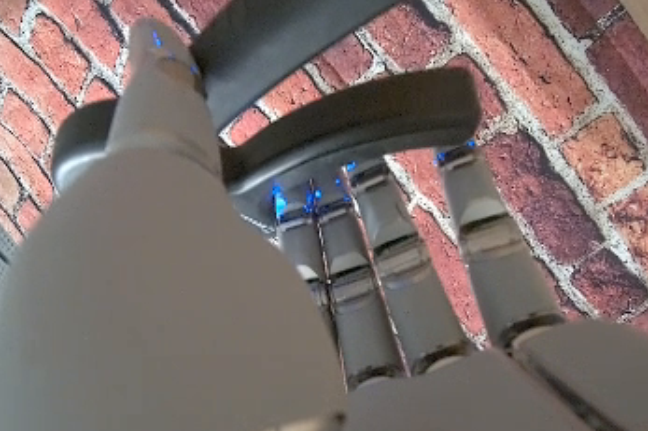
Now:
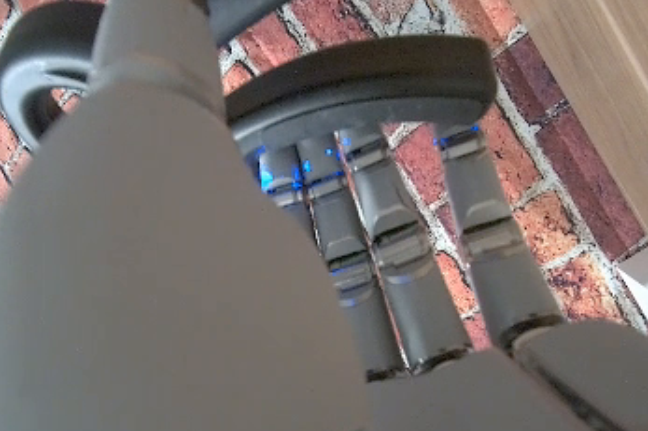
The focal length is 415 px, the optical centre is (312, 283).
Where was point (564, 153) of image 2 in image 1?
[622, 68]
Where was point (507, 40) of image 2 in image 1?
out of view
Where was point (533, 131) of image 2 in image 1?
[583, 47]
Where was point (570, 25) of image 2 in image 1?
out of view
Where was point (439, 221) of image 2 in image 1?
hidden
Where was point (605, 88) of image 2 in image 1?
out of view
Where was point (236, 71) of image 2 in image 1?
hidden
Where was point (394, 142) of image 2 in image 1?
hidden
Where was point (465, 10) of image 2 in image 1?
out of view
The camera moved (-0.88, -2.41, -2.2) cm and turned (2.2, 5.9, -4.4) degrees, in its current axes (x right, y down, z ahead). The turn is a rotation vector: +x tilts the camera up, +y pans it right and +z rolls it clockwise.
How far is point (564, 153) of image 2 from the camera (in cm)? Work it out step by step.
In image 1: (622, 68)
Lens distortion: small, but non-square pixels can throw off triangulation
Estimated depth ≈ 49.2 cm
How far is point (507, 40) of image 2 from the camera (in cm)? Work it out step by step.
In image 1: out of view, so can't triangulate
Estimated depth ≈ 46.9 cm
